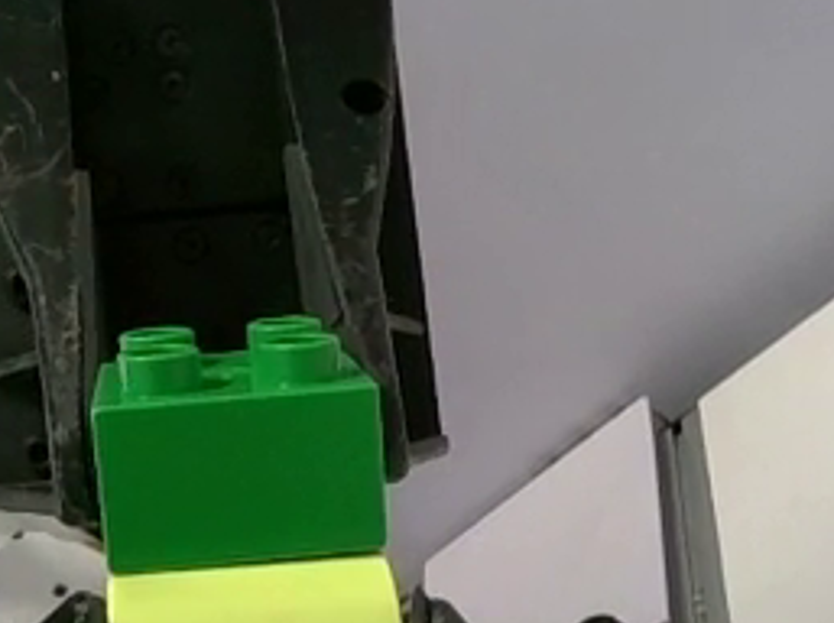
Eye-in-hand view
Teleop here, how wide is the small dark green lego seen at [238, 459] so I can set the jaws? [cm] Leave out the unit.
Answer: 3.2
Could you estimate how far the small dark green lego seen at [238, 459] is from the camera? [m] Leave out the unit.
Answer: 0.140
